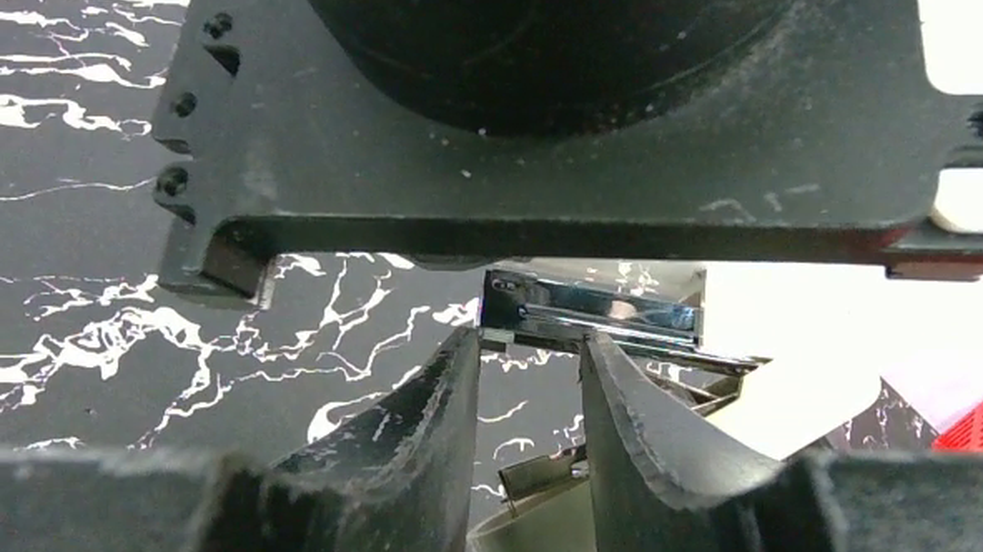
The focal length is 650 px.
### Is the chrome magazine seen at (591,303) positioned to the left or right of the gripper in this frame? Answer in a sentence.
The answer is right.

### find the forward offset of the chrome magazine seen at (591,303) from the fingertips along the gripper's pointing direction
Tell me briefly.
Around 1.1 cm forward.

